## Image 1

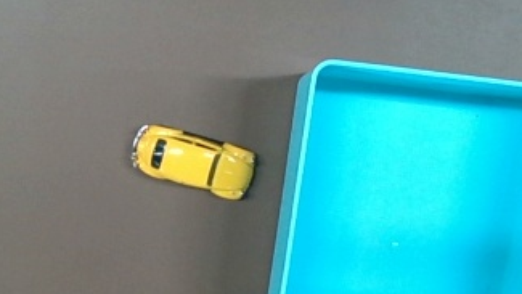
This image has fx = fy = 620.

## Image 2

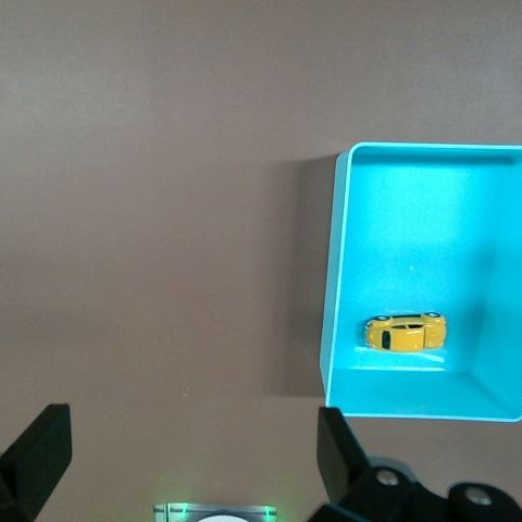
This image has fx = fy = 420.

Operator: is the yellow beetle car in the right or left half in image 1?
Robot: left
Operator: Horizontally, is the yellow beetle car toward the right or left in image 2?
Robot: right
